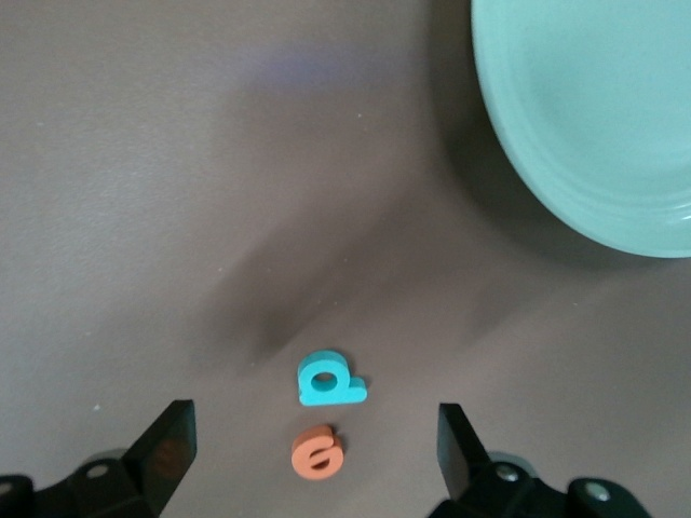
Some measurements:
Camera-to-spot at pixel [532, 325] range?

approx. 203 millimetres

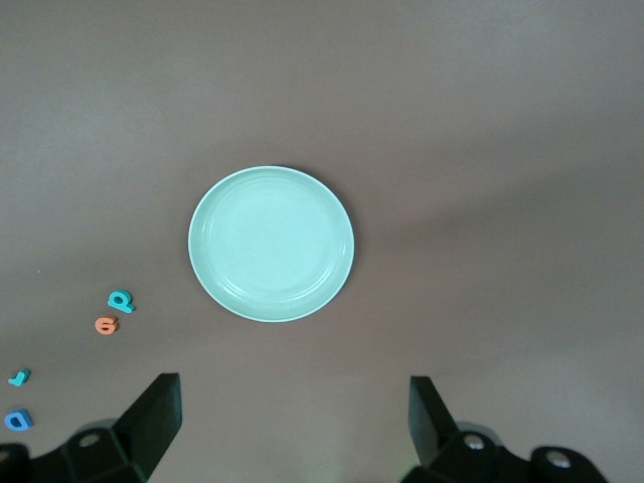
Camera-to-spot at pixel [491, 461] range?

approx. 97 millimetres

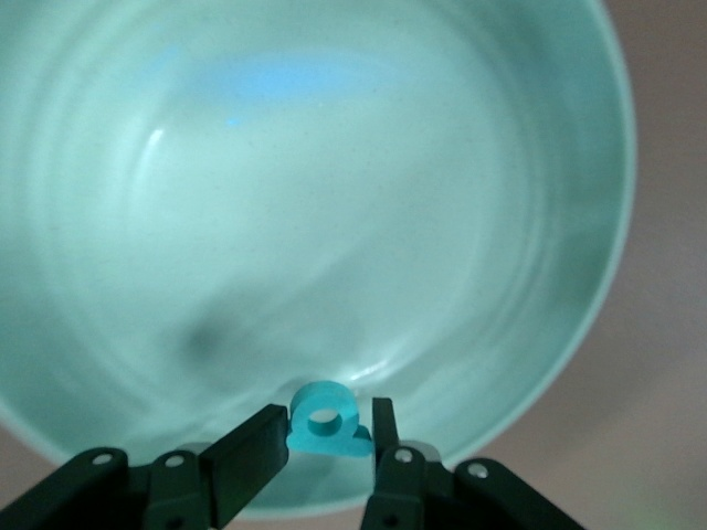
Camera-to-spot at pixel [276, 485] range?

approx. 161 millimetres

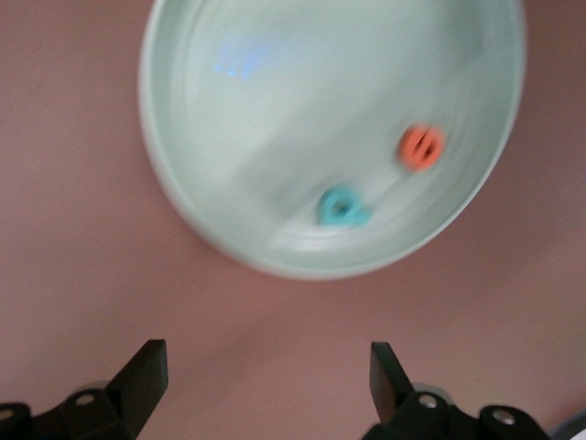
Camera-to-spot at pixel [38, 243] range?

approx. 210 millimetres

